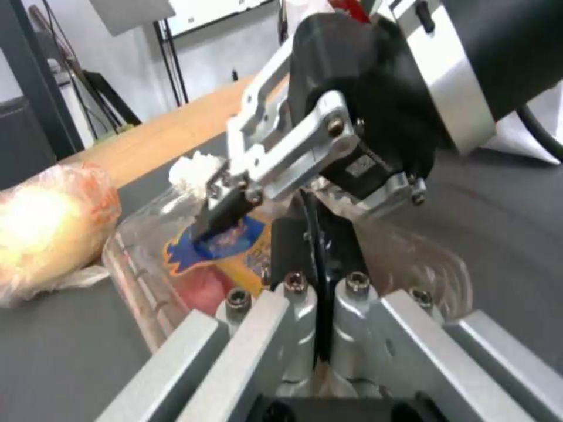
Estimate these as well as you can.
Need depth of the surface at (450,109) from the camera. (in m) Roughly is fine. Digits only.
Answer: 0.09
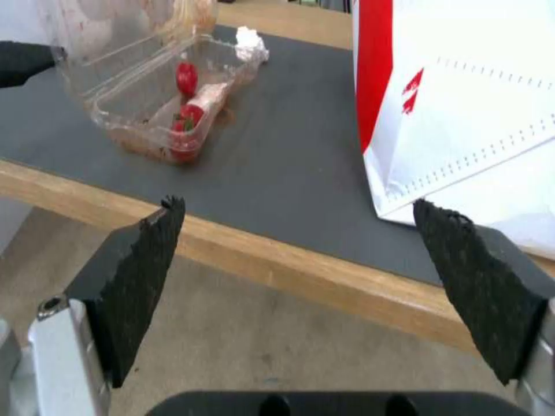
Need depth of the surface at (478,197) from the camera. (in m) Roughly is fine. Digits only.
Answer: 0.19
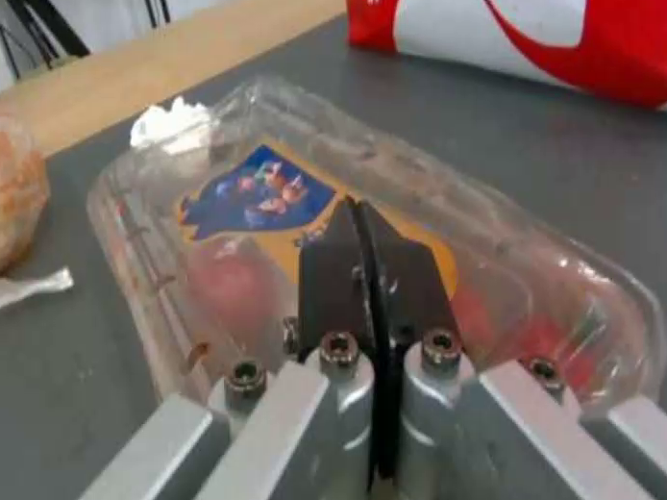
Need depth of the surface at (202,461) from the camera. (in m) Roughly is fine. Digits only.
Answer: 0.08
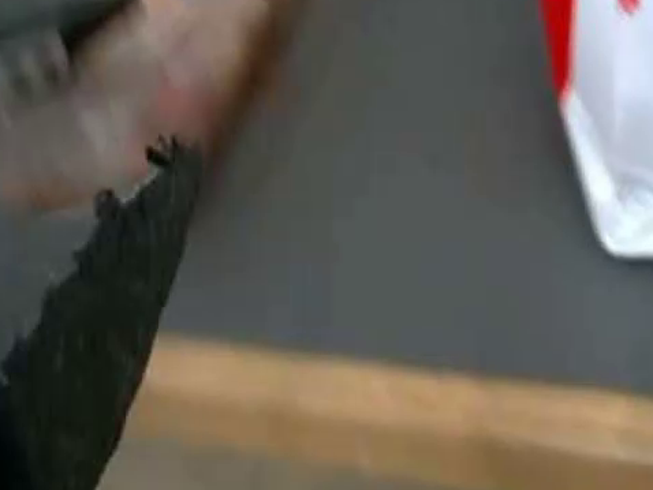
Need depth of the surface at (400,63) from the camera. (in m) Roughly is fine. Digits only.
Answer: 0.31
